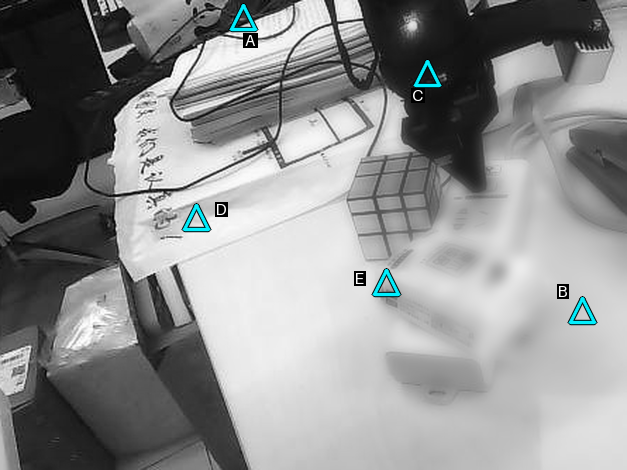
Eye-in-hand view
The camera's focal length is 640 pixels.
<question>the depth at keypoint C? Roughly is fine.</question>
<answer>Keypoint C lies at roughly 377 millimetres from the camera.</answer>
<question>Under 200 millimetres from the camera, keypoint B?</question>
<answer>No.</answer>
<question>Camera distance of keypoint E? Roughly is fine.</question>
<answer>Looking through the camera, keypoint E is about 360 millimetres away.</answer>
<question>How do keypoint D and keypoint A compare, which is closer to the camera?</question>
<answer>Looking at keypoint D and keypoint A, the camera sits closer to keypoint D.</answer>
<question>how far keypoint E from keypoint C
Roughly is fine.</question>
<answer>The distance of keypoint E from keypoint C is about 125 millimetres.</answer>
